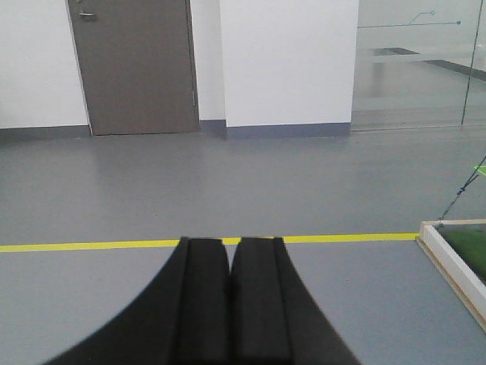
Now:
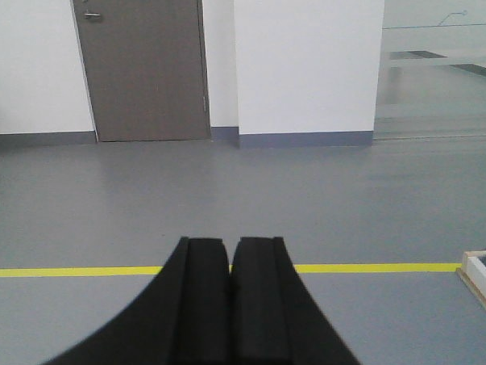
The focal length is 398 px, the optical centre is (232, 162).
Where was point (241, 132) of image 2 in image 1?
[228, 125]
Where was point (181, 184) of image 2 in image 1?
[173, 172]
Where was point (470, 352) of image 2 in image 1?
[422, 302]
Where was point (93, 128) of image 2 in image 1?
[88, 122]
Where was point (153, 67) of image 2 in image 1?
[145, 64]
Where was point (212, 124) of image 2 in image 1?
[201, 118]
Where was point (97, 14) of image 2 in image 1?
[91, 14]
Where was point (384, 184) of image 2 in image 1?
[359, 169]
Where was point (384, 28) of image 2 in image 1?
[360, 28]
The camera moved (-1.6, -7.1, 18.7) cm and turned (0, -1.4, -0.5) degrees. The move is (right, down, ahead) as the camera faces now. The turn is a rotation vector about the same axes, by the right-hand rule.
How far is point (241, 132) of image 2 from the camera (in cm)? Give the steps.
In image 1: (228, 125)
Lens distortion: small
Corrected for the turn = (228, 125) rotated by (0, 1.4, 0.5) degrees = (238, 125)
Disparity in y = 125 - 132 = -7 px, too small to triangulate
Estimated depth ≈ 286.5 cm
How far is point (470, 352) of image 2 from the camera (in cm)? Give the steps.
In image 1: (422, 302)
Lens distortion: small
Corrected for the turn = (422, 302) rotated by (0, 1.4, 0.5) degrees = (433, 305)
Disparity in y = 305 - 352 = -47 px
Pixels from centre = 305 - 162 = 143 px
Depth = (focal length × move down - pixels from centre × move ahead) / disparity = (398 × (-7.1) - 143 × 18.7) / (-47) = (-2825.8 - 2674.1) / (-47) = -5499.9 / (-47) = 117.0 cm
